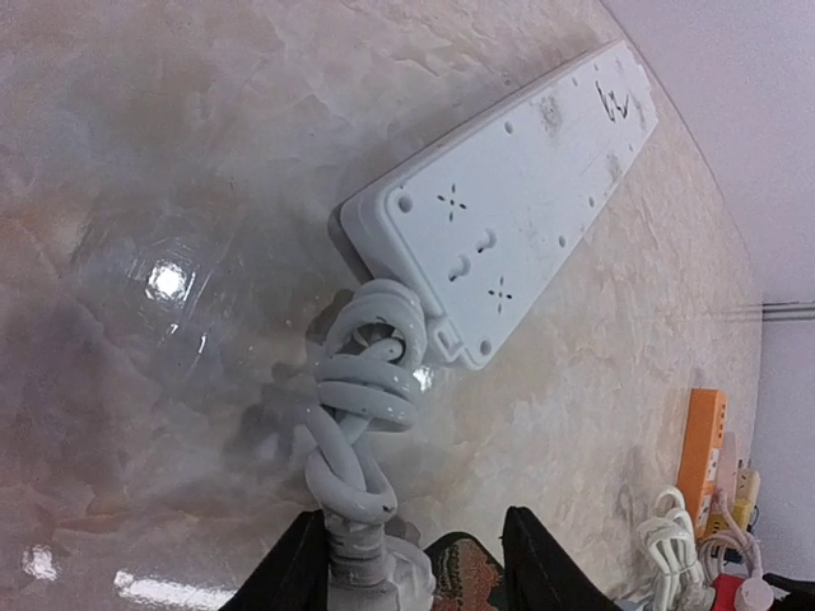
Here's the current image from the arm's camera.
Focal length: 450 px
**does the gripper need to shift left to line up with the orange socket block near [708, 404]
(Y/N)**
N

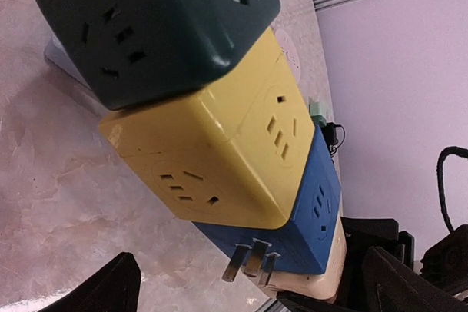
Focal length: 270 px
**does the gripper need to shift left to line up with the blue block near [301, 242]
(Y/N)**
N

